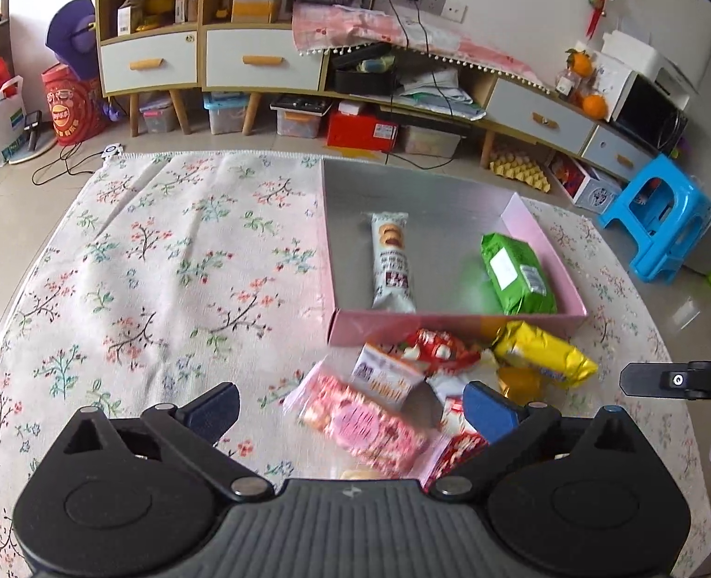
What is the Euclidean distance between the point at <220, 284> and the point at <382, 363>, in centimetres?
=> 14.6 cm
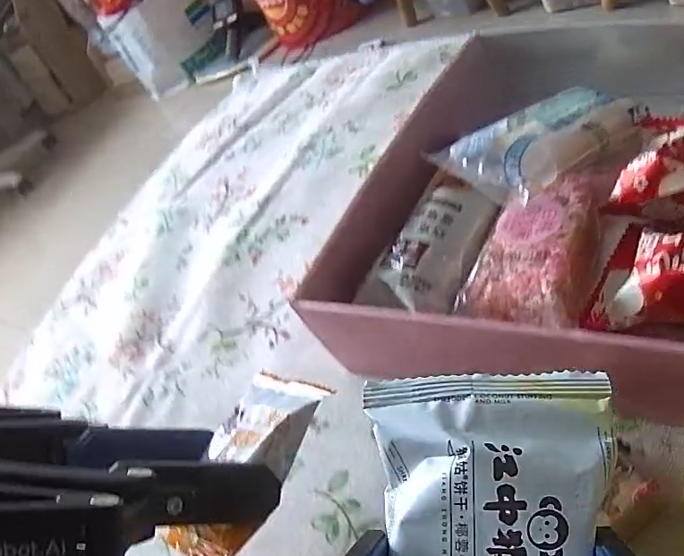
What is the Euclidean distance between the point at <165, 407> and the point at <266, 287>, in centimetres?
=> 8.0 cm
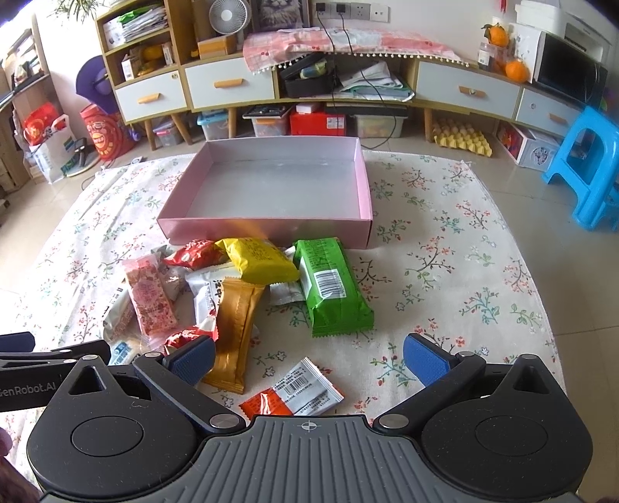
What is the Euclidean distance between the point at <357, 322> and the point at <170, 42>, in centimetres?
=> 136.5 cm
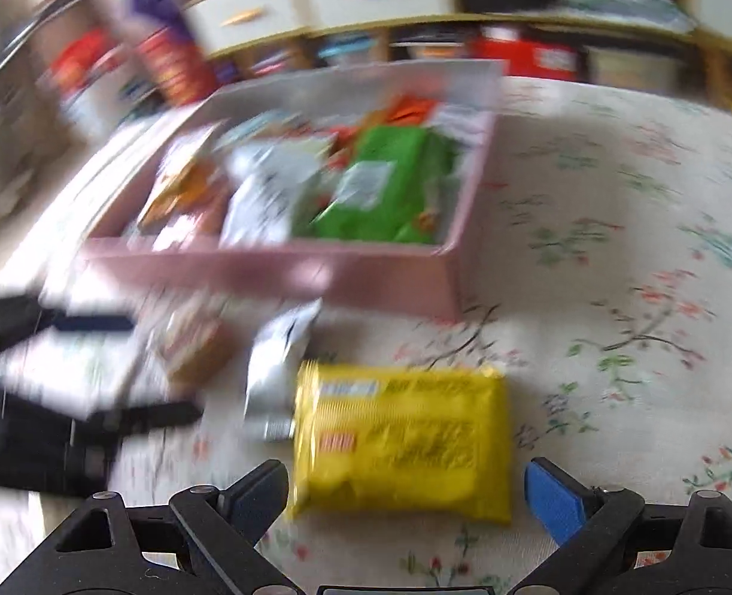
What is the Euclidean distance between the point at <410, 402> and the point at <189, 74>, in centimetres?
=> 158.2 cm
